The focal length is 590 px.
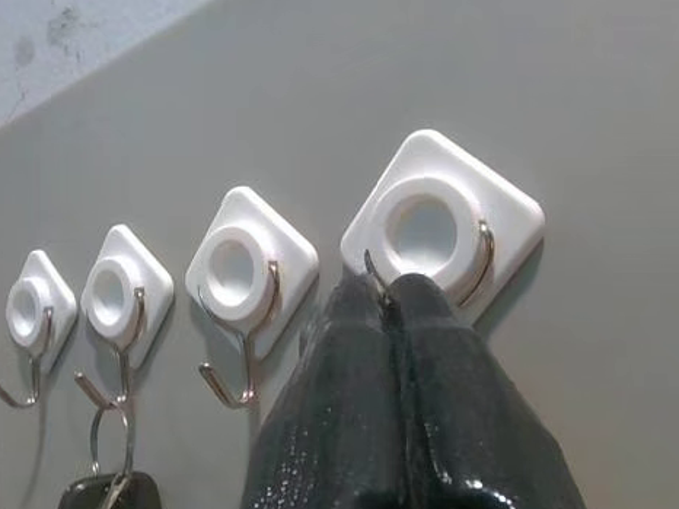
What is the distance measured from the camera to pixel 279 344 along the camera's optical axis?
0.167 metres

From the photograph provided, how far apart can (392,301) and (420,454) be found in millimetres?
30

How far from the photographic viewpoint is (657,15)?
0.113 meters

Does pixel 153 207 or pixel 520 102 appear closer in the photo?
pixel 520 102

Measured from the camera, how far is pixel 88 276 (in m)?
0.222

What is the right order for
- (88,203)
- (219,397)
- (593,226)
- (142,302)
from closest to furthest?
1. (593,226)
2. (219,397)
3. (142,302)
4. (88,203)

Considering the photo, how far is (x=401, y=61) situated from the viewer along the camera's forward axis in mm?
144

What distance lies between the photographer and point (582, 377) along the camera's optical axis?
0.120 metres

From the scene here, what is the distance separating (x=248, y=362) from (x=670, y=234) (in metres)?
0.114

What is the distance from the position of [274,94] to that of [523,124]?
0.074 metres

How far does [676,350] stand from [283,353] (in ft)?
0.320

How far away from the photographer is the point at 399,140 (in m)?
0.144

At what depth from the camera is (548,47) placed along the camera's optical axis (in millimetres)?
124

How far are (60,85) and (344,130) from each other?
0.496 ft

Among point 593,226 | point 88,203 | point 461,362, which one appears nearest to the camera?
point 461,362

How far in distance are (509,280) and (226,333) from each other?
0.090m

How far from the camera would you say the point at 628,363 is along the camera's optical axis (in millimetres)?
115

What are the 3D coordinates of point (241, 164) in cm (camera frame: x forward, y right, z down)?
(17.6, -2.9, -2.7)

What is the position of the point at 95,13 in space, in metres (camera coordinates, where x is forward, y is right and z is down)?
(0.230, -0.096, -0.094)

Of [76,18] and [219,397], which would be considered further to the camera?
[76,18]

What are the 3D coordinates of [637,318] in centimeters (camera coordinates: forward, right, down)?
(11.5, 5.8, 1.2)

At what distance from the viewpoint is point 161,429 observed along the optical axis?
0.197 m
